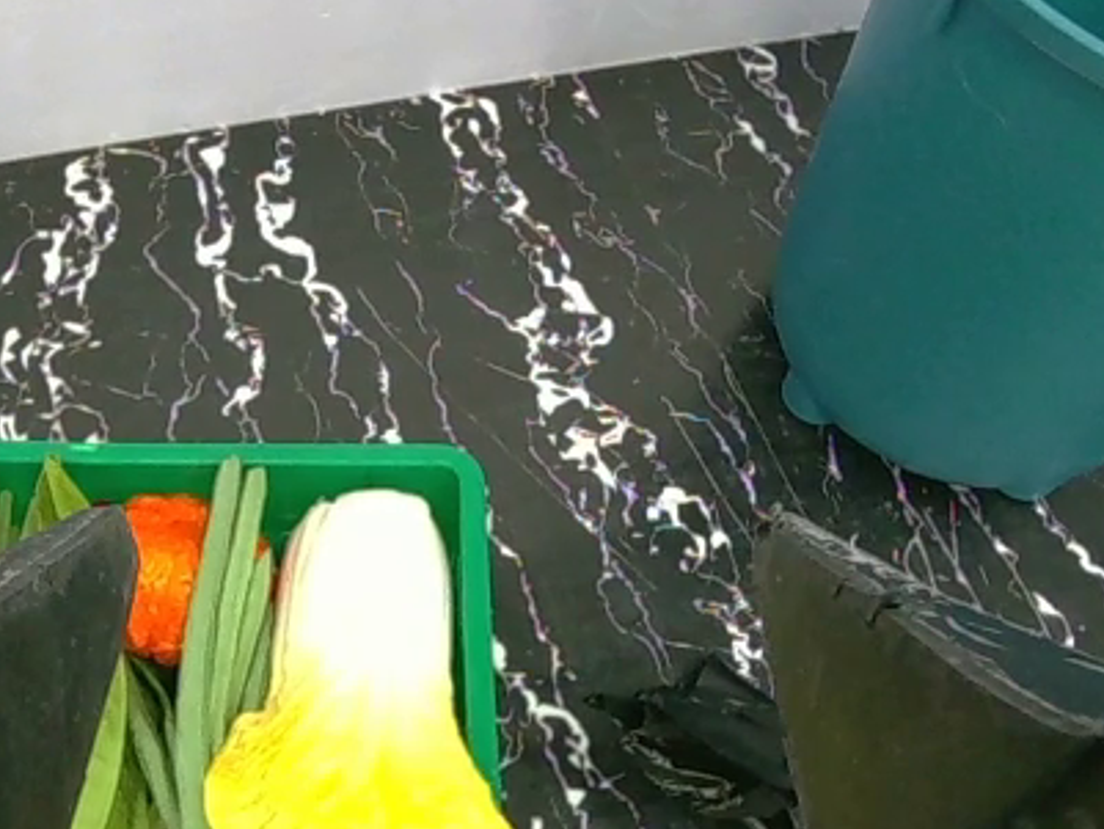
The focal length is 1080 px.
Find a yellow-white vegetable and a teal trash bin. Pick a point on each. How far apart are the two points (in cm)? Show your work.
Yellow-white vegetable: pixel (351, 808), depth ~ 34.9 cm
Teal trash bin: pixel (1061, 216), depth ~ 38.0 cm
Gap in the image plane ~ 32.0 cm
Depth gap = 38.0 - 34.9 = 3.1 cm
Distance = sqrt(gap in the image plane**2 + depth gap**2) = sqrt(32.0**2 + 3.1**2) = 32.1 cm
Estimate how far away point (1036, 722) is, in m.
0.08
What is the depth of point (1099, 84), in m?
0.33
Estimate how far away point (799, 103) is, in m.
0.72
